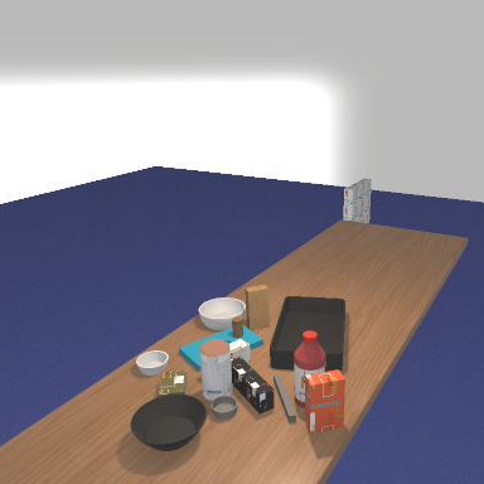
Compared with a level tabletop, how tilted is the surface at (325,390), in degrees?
89
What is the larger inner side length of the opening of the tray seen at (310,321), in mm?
287
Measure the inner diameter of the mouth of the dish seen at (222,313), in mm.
123
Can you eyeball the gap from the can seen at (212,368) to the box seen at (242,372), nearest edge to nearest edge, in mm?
9
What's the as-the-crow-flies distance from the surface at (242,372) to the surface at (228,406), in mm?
78
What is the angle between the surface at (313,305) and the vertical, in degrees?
2
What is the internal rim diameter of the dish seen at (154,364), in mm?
67
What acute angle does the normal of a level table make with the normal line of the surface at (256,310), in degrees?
90
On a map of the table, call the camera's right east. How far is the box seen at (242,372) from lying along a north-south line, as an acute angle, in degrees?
27
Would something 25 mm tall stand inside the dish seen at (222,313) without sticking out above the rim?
yep
